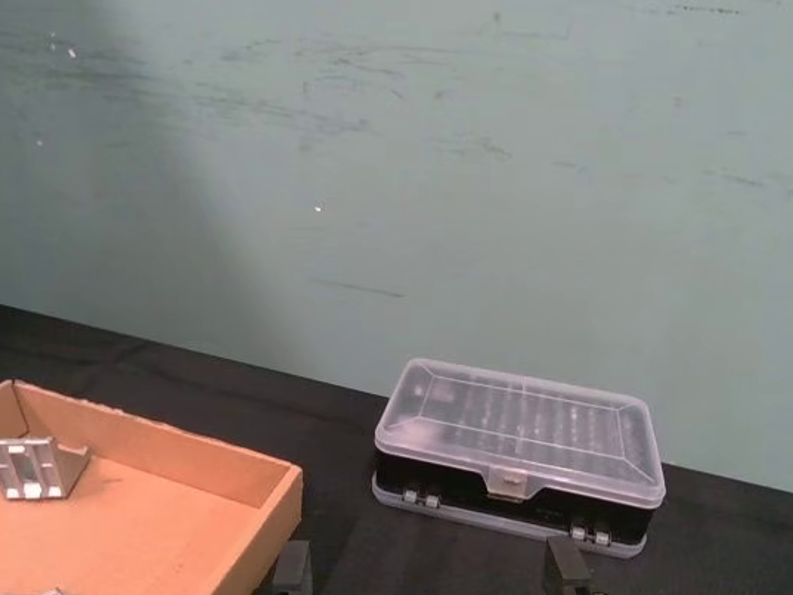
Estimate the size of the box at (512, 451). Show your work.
Real span ≈ 15.5 cm
Edge pixels: (379, 423), (663, 484)
Span in the image = √((663 − 379)² + (484 − 423)²) = 290 px
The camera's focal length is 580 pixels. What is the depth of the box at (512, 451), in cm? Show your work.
Depth = focal length × real span ÷ span in the image = 580 × 15.5 ÷ 290 = 31.0 cm
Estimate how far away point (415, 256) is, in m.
0.673
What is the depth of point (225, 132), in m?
0.676
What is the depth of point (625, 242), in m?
0.589
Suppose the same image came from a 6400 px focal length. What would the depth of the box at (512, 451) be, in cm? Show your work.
Depth = focal length × real span ÷ span in the image = 6400 × 15.5 ÷ 290 = 342.1 cm
